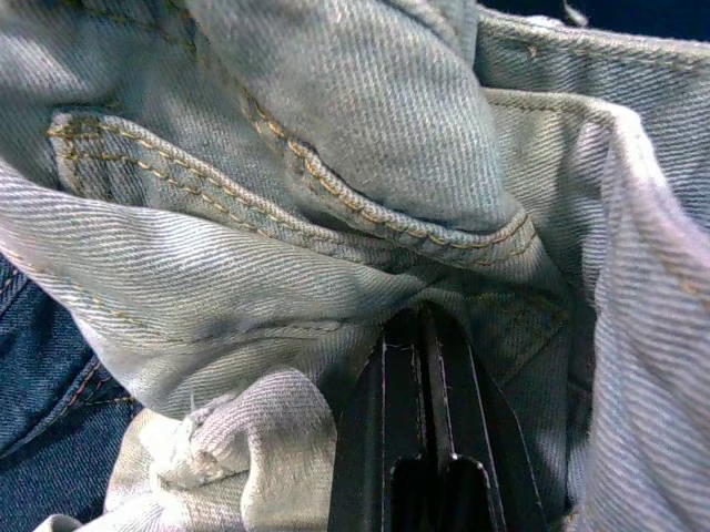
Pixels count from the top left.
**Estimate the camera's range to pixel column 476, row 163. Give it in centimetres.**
6.7 cm or so.

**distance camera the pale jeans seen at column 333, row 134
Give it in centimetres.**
6.5 cm, roughly.

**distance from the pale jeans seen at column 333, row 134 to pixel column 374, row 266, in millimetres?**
That's roughly 32 mm.

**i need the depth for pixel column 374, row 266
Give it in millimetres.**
Roughly 90 mm from the viewpoint.

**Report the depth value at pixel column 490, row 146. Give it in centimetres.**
Close to 6.8 cm.

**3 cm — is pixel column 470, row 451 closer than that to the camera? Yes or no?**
No.

